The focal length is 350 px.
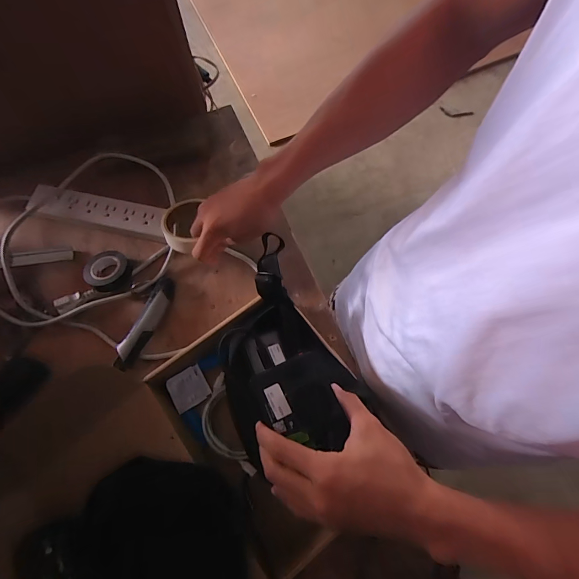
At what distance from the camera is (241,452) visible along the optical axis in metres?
0.453

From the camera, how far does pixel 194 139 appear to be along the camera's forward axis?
0.620m

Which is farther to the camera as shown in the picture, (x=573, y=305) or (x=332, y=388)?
(x=332, y=388)

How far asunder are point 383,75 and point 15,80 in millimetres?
512

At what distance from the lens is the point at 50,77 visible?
510mm

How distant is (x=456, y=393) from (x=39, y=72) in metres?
0.664

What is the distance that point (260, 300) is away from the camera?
0.459 metres

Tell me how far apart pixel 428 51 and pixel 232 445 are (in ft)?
1.638

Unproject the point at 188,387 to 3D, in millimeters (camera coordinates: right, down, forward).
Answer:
(-136, 131, 475)

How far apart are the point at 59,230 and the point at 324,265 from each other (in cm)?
101.0

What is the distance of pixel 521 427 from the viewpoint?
25.8 cm

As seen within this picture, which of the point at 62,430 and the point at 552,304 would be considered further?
the point at 62,430

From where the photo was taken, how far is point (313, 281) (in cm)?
54.2

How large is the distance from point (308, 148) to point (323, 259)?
105.2cm

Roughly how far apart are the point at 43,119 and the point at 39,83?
2.88 inches

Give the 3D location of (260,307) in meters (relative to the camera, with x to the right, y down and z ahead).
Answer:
(-0.037, 0.023, 0.459)

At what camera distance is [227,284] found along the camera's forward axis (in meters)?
0.549

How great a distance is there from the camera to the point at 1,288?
53.4 cm

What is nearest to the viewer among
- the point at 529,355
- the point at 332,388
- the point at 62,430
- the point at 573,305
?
the point at 573,305

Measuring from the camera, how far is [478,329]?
25.4cm

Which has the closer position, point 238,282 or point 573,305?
point 573,305

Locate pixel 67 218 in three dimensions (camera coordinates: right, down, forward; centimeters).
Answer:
(-36.2, -11.6, 57.5)

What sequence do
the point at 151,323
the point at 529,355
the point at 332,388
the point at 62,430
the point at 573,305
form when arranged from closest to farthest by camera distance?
the point at 573,305, the point at 529,355, the point at 332,388, the point at 62,430, the point at 151,323
